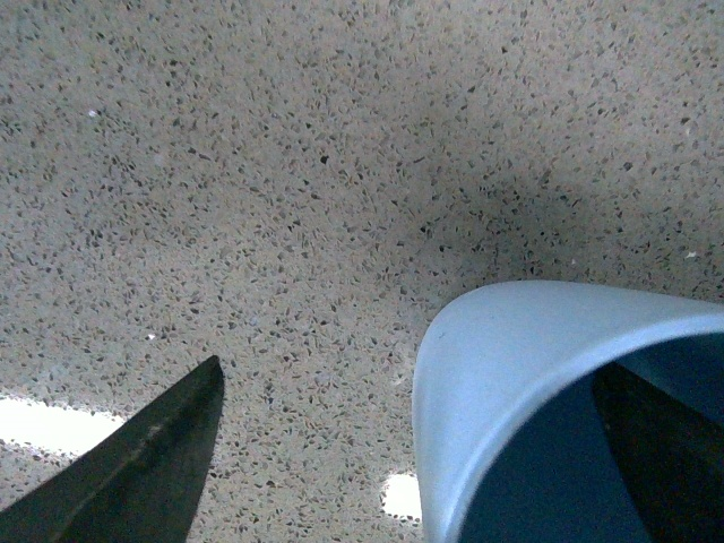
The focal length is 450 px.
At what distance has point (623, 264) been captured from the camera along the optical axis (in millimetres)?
165

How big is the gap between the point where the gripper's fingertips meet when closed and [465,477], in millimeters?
39

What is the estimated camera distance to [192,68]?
0.162 meters

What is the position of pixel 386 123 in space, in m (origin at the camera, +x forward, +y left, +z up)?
(0.162, -0.009, 0.056)

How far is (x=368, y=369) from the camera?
0.168 metres

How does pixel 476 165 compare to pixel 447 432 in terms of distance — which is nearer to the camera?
pixel 447 432

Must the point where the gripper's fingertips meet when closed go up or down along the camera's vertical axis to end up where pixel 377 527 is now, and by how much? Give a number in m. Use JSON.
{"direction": "down", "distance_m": 0.074}

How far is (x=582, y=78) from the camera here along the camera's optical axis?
0.529 feet

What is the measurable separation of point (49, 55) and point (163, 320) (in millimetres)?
104

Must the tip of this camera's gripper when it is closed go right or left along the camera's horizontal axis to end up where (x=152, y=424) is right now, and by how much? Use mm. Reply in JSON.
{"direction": "left", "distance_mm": 44}

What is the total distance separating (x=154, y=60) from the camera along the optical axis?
0.162 m

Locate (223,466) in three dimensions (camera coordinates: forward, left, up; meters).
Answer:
(0.171, 0.053, -0.072)

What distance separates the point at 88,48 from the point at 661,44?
0.676 feet

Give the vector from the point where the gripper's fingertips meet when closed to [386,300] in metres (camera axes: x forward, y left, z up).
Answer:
(0.065, 0.000, 0.013)

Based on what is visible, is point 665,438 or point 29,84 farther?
point 29,84

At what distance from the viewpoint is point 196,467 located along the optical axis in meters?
0.086

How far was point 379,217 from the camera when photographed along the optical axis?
0.164m

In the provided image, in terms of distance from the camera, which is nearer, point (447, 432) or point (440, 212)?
point (447, 432)

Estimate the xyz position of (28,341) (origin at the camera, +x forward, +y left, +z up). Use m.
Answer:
(0.169, 0.126, -0.024)

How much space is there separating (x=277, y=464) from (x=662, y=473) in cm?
13.0

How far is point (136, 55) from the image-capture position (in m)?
0.162

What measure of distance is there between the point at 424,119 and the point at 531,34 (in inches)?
1.91

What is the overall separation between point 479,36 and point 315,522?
0.190 m

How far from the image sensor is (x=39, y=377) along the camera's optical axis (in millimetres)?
170

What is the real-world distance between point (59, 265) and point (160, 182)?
0.162 ft
